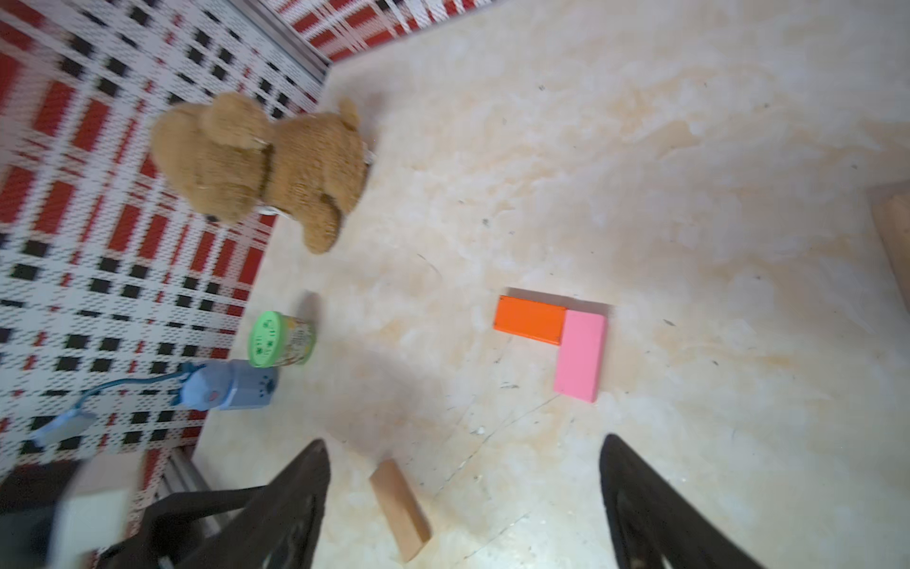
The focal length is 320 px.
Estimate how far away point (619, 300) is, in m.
0.249
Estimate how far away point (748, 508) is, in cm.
18.5
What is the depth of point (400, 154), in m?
0.440
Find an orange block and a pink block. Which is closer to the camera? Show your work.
Orange block: at (529, 318), depth ~ 26.8 cm
Pink block: at (586, 326), depth ~ 24.3 cm
Depths: 24.3 < 26.8
Closer to the camera: pink block
